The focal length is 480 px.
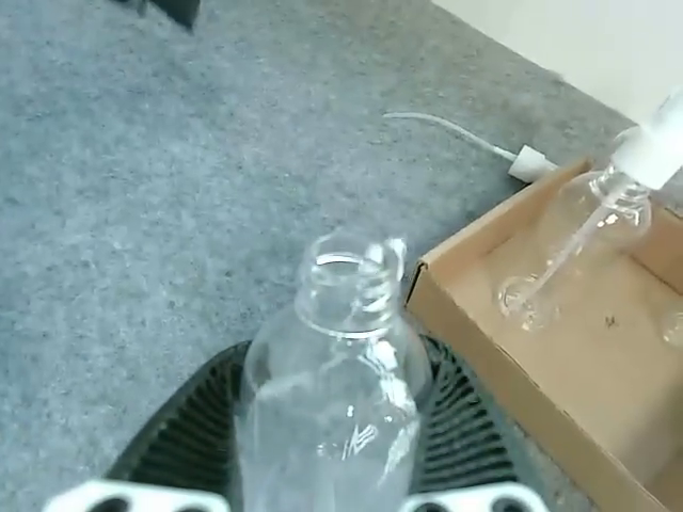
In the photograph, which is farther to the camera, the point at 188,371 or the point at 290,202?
the point at 290,202

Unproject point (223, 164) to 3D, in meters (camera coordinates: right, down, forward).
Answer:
(-0.088, -0.062, 0.324)

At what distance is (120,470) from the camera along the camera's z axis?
7.7 centimetres

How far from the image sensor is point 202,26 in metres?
0.424

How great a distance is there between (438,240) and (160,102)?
22.6cm

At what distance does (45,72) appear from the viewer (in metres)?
0.361

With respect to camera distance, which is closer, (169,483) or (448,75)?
(169,483)

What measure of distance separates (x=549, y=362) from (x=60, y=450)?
240 mm

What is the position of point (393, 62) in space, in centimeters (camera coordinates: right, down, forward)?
(3.5, -17.2, 42.6)

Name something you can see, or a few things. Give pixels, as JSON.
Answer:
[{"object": "clear bottle", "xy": [333, 373]}]

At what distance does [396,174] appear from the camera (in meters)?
0.338

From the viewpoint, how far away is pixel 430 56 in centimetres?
43.9

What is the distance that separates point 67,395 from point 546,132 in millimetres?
370

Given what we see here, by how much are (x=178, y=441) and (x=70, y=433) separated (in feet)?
0.534

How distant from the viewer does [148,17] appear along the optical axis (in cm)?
42.3

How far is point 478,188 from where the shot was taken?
0.340 meters

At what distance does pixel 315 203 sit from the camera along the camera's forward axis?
1.024 ft
